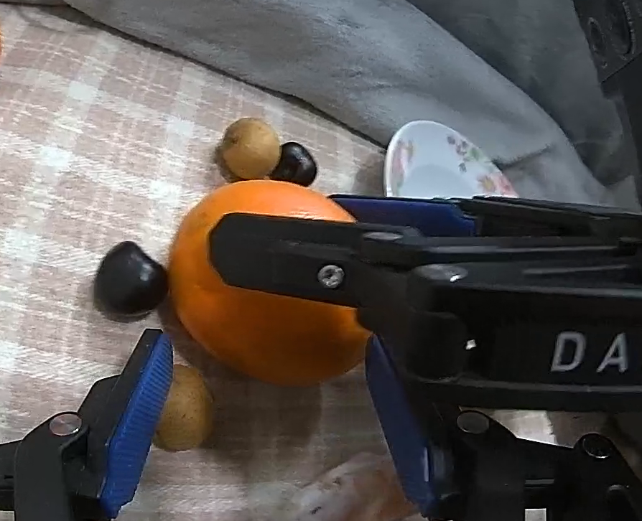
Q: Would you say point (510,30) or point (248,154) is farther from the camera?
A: point (510,30)
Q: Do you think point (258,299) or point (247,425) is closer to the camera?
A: point (258,299)
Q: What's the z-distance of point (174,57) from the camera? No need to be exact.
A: around 199 millimeters
